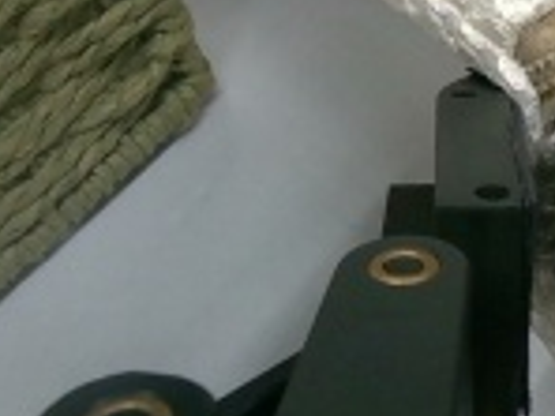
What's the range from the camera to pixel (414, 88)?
Estimated at 6 inches.

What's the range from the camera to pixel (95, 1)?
Estimated at 5 inches.

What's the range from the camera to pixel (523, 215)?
Estimated at 3 inches.

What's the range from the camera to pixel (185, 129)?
Estimated at 6 inches.

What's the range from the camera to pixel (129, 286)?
Estimated at 6 inches.

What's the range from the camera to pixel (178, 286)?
Estimated at 6 inches.

